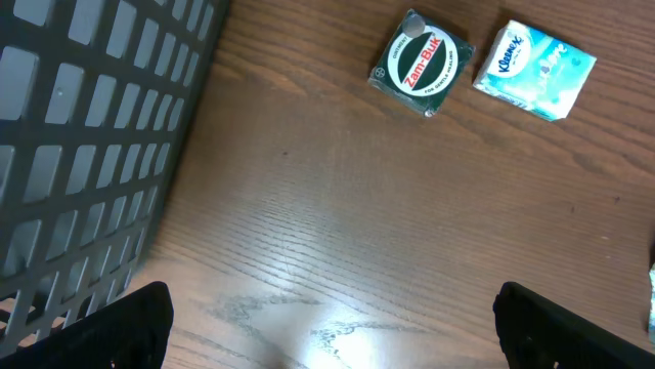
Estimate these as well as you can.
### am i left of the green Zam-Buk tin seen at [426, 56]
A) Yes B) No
A

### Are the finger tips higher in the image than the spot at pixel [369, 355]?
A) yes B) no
A

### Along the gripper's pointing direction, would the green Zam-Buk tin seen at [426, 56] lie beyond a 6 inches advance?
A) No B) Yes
B

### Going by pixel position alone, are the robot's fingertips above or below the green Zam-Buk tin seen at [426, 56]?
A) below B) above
A

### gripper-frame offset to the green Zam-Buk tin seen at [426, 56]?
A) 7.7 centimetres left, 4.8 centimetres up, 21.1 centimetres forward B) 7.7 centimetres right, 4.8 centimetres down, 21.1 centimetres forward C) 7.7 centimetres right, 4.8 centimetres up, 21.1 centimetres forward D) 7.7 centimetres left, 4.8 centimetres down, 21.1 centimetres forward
C

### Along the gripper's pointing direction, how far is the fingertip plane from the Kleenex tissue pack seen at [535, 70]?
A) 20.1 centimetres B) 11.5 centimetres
A

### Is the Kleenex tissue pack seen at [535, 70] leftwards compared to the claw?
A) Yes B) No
B

